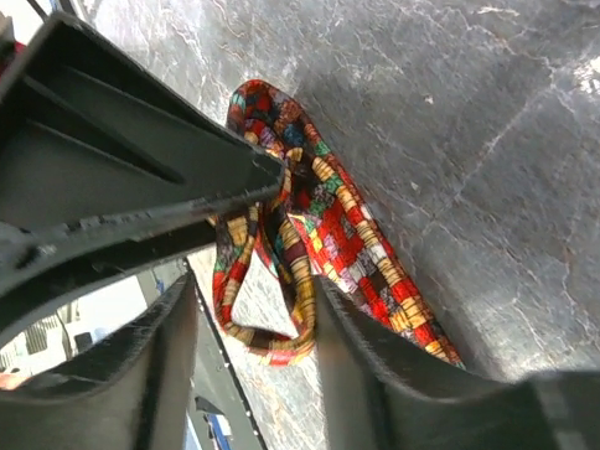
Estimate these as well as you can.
the surface at (372,356) depth value = 8.6 centimeters
dist the surface at (197,99) to the surface at (284,26) = 9.1 centimeters
depth of the surface at (284,26) = 18.3 centimeters
3D dist the surface at (485,81) to the surface at (216,387) = 27.3 centimeters
camera depth of the surface at (216,387) = 32.9 centimeters
the surface at (151,118) camera range = 14.1 centimeters
